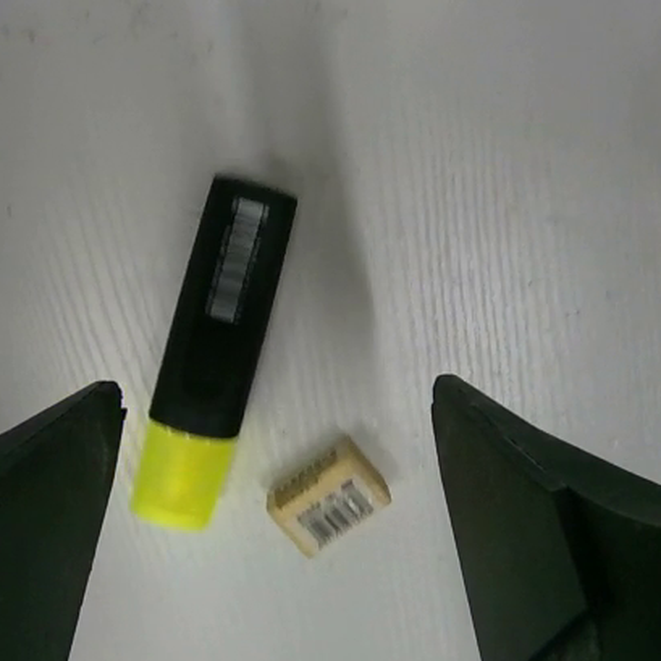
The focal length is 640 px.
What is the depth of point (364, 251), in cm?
18.4
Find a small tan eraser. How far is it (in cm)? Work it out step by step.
Position in the image: (336, 490)
Edge pixels: (281, 528), (372, 466)
Apparent size = √((372 − 281)² + (528 − 466)²) = 110 px
Real size ≈ 3.3 cm
Depth = focal length × real size / apparent size = 640 × 3.3 / 110 = 19.2 cm
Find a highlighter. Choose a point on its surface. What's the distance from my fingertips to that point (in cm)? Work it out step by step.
Where the fingertips would meet: pixel (276, 391), depth ≈ 14.9 cm
Highlighter: pixel (218, 328), depth ≈ 17.6 cm
Forward = object depth − fingertip depth = 17.6 − 14.9 = 2.7 cm
Right of the fingertips ≈ -1.7 cm
Down from the fingertips ≈ -1.4 cm
Distance = √(forward² + right² + down²) = √(2.7² + (-1.7)² + (-1.4)²) = 3.5 cm
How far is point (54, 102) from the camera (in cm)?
17.3
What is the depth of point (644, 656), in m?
0.06
